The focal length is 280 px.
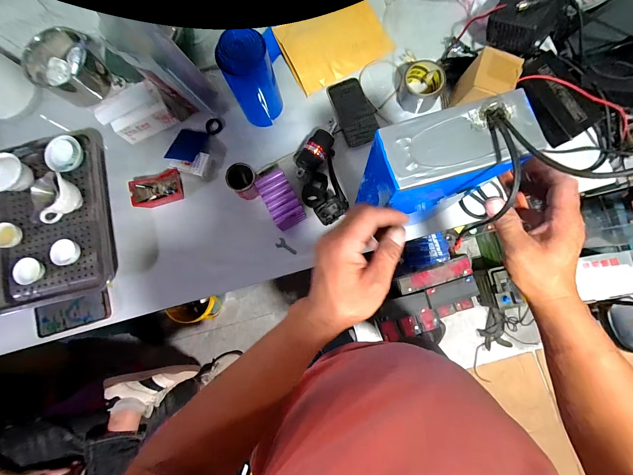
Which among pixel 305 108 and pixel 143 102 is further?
pixel 305 108

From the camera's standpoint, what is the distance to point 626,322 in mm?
990

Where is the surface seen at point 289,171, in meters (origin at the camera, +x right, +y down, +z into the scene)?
(-0.065, -0.157, 0.666)

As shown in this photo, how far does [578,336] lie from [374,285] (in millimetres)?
216

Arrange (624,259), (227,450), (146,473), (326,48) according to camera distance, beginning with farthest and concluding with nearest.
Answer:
(624,259) → (326,48) → (227,450) → (146,473)

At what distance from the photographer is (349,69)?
27.04 inches

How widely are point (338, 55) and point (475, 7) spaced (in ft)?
1.10

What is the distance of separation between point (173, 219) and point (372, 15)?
2.313 feet

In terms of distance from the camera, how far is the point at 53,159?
2.055 ft

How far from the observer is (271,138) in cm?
72.6

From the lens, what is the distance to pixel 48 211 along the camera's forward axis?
0.60 meters

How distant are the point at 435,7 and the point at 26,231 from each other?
3.598ft

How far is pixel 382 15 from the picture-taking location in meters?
0.70

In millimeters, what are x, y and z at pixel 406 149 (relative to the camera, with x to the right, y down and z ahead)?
(91, -89, 284)

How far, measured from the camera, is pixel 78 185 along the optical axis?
0.65 meters

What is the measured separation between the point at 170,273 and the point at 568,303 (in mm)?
735

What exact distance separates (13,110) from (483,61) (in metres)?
1.07

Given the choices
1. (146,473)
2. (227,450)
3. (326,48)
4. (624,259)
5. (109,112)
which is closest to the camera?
(146,473)

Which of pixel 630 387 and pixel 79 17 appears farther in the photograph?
pixel 79 17

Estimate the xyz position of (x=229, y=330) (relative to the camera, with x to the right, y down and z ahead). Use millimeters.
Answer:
(-415, 444, 1348)

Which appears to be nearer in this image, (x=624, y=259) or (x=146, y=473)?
(x=146, y=473)

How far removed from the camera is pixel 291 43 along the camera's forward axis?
655 mm

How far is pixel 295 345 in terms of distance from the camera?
0.30 m
